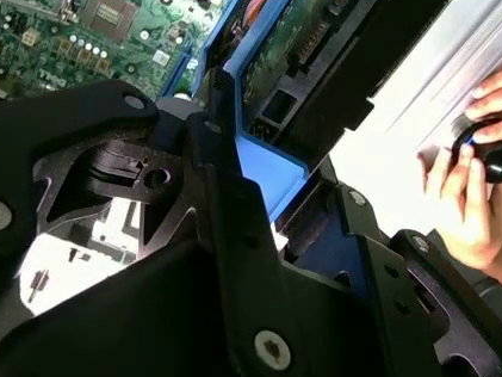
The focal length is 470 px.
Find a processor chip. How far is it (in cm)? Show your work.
Position in the image: (107, 14)
Endpoints: (87, 3), (130, 25)
Span in pixels = √((130 − 87)² + (25 − 3)²) = 48 px
Physical span ≈ 4.1 cm
Distance from the camera = focal length × physical span ÷ span in pixels = 470 × 4.1 ÷ 48 = 40.1 cm
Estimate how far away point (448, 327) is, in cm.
10.5
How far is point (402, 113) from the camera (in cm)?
48.2
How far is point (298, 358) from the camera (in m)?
0.07
